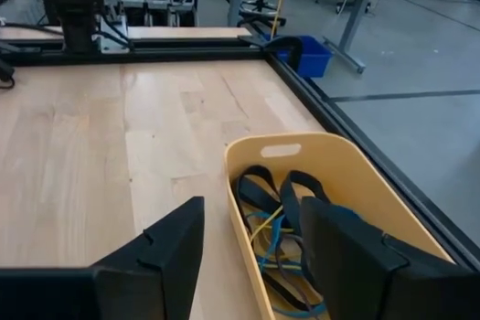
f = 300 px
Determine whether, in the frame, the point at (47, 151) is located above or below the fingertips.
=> The point at (47, 151) appears above the fingertips in the frame.
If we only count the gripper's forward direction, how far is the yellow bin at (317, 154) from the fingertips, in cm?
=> 21.4 centimetres forward.
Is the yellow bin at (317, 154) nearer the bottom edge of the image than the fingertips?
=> No.
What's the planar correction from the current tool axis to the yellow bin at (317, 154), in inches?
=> Move 3.7 inches to the right and 2.2 inches down.
